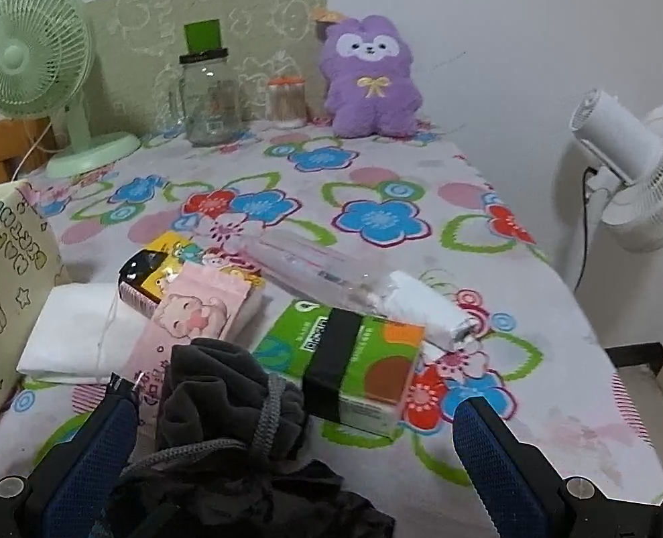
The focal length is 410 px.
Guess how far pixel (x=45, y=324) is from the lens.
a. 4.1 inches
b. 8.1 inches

b

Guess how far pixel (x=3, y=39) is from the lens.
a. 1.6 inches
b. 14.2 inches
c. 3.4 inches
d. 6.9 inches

b

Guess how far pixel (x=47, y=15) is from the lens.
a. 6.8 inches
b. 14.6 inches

b

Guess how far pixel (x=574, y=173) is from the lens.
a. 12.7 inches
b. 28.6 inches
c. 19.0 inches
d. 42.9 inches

b

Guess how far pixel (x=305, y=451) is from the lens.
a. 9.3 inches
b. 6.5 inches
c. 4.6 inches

b

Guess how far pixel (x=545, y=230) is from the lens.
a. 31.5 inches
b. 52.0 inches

a

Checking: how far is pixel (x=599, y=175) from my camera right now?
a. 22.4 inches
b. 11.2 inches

a

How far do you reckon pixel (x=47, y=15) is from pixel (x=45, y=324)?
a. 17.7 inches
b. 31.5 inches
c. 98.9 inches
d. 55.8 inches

a

